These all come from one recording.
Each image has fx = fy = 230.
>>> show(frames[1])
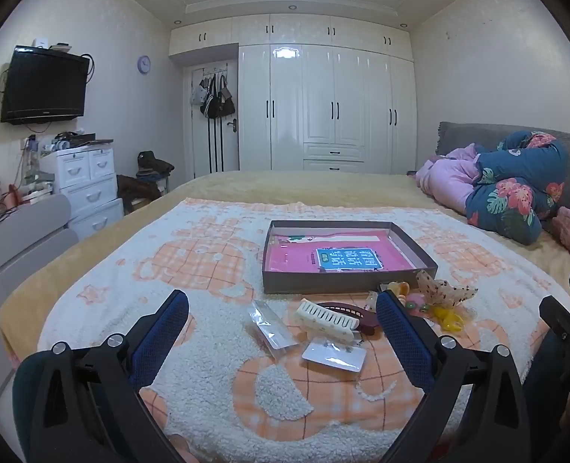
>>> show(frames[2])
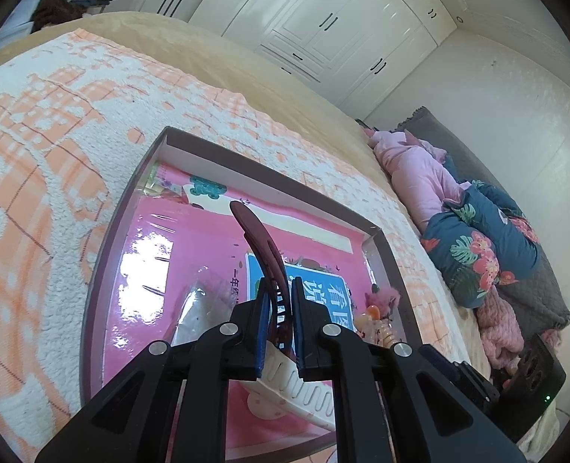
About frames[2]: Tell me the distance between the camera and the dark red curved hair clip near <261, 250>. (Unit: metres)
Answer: Somewhere near 0.10 meters.
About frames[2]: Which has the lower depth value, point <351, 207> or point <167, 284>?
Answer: Point <167, 284> is nearer the lens.
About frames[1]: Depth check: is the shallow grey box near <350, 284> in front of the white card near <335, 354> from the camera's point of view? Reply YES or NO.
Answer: NO
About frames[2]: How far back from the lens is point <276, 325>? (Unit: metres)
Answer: The depth is 0.11 meters.
